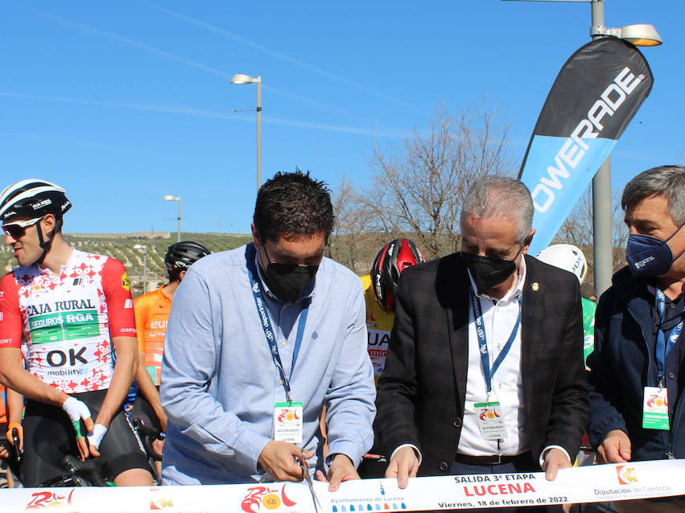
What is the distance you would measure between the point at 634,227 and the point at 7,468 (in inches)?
244

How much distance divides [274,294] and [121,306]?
1696 millimetres

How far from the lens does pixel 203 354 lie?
294cm

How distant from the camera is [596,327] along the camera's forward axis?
3.34 metres

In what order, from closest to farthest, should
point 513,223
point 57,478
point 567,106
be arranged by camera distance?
point 513,223 → point 57,478 → point 567,106

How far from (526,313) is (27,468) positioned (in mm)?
2708

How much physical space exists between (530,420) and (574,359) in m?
0.29

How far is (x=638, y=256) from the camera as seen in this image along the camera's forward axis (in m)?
3.02

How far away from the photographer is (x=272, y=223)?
2.84 m

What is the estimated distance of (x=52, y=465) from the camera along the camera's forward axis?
4352mm

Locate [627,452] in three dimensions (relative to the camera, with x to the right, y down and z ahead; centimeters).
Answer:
(104, 71, 302)

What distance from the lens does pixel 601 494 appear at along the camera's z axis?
2.99 m

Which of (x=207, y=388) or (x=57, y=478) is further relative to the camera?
(x=57, y=478)

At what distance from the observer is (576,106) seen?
6.33 metres

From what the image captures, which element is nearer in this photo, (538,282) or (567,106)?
(538,282)

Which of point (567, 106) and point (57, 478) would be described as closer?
point (57, 478)

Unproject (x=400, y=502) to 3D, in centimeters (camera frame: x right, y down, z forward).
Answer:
(20, 86, 295)

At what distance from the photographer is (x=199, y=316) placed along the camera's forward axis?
9.63 feet

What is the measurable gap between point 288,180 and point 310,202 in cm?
11

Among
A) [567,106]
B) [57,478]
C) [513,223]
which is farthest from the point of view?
[567,106]

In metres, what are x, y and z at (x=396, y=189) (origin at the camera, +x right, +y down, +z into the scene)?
(1.71, -2.12, 26.75)

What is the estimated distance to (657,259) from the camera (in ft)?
9.77

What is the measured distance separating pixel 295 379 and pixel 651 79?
4.58 meters
